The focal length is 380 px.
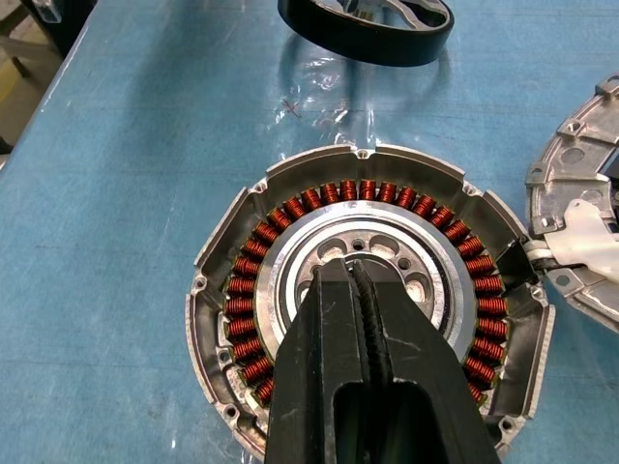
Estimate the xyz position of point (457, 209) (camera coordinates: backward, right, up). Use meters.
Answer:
(-0.117, 0.048, 0.008)

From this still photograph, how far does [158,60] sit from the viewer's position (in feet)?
0.641

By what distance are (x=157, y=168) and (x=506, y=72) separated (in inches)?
6.52

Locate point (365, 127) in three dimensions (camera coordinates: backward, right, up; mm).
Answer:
(-166, 28, 47)

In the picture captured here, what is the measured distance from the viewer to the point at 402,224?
4.47 inches

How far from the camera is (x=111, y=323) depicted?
131mm

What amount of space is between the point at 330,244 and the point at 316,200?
0.016 m

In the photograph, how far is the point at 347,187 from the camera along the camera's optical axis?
0.122 metres

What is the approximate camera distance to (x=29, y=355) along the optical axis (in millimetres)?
128

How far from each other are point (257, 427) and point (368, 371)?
0.178ft

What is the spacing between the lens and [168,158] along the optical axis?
0.164 metres

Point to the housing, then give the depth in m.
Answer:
[218,262], 0.115 m

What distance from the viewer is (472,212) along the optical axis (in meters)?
0.115

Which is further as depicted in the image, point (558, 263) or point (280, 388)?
point (558, 263)

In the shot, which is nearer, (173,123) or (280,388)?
(280,388)

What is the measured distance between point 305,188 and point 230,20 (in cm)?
13.7

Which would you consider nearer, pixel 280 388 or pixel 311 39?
pixel 280 388

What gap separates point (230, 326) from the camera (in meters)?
0.109
